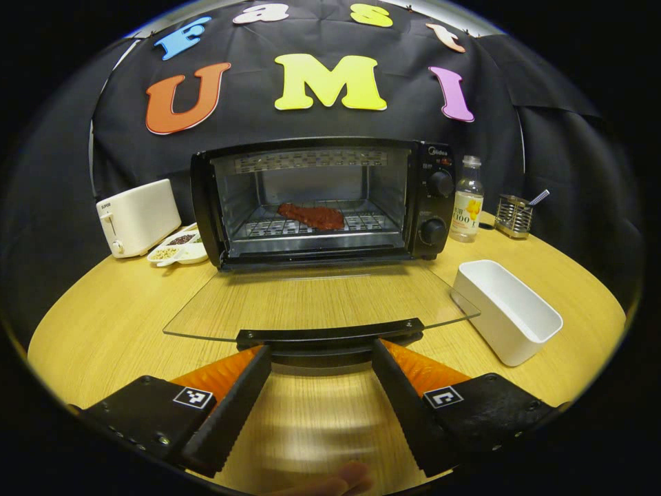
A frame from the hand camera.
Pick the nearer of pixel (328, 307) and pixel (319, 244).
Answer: pixel (328, 307)
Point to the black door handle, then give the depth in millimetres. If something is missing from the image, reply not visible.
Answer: (330, 335), 143 mm
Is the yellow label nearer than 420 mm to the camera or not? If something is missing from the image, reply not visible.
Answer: yep
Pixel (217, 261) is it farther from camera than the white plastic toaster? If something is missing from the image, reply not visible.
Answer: nope
